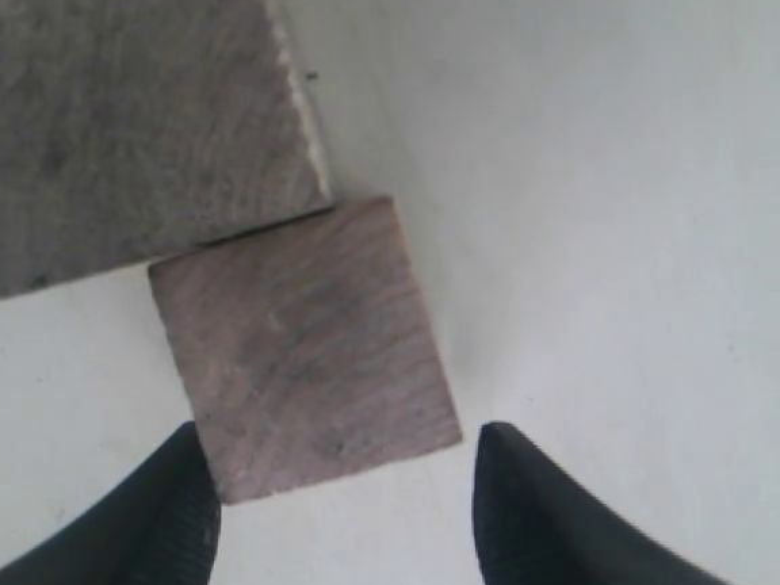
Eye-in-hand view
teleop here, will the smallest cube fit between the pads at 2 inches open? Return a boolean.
true
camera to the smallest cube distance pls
4 inches
